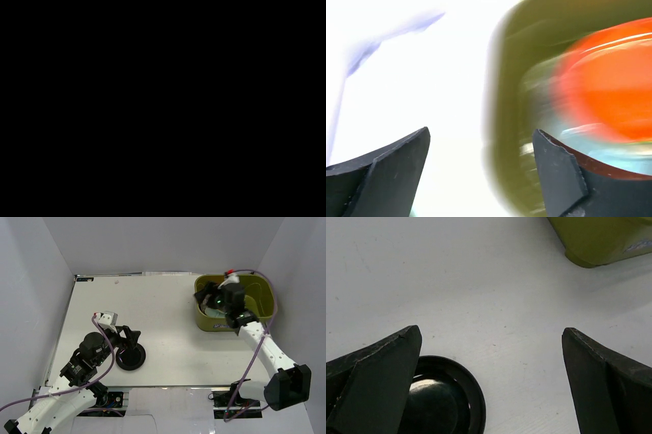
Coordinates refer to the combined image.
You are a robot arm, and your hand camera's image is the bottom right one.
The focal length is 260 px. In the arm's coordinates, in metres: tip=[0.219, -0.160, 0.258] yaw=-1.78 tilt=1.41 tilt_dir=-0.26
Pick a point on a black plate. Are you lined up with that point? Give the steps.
Black plate: at (435, 414)
Spot straight below the gripper: (443, 398)
Gap right in the picture ≈ -0.008 m
Gap up in the picture ≈ -0.019 m
Picture right, in the arm's axes = (cos(yaw), sin(yaw)) = (cos(-1.78), sin(-1.78)) = (-0.208, -0.978)
Picture up, in the arm's axes = (-sin(yaw), cos(yaw)) = (0.978, -0.208)
Move = gap right × picture right + gap up × picture up = -0.008 × (-0.208, -0.978) + (-0.019) × (0.978, -0.208) = (-0.017, 0.012) m
New position = tip + move = (0.219, -0.160) + (-0.017, 0.012) = (0.202, -0.148) m
Length of the move = √((-0.017)² + 0.012²) = 0.021 m
Lined up (within 0.02 m)? 0.021 ≥ 0.02, so no
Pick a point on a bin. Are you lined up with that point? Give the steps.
Bin: at (603, 221)
Spot straight below the gripper: (443, 398)
Gap right in the picture ≈ 0.216 m
Gap up in the picture ≈ 0.268 m
Picture right, in the arm's axes = (cos(yaw), sin(yaw)) = (cos(-1.78), sin(-1.78)) = (-0.208, -0.978)
Picture up, in the arm's axes = (-sin(yaw), cos(yaw)) = (0.978, -0.208)
Move = gap right × picture right + gap up × picture up = 0.216 × (-0.208, -0.978) + 0.268 × (0.978, -0.208) = (0.217, -0.267) m
New position = tip + move = (0.219, -0.160) + (0.217, -0.267) = (0.436, -0.427) m
Length of the move = √(0.217² + (-0.267)²) = 0.344 m
Lined up (within 0.02 m)? 0.344 ≥ 0.02, so no
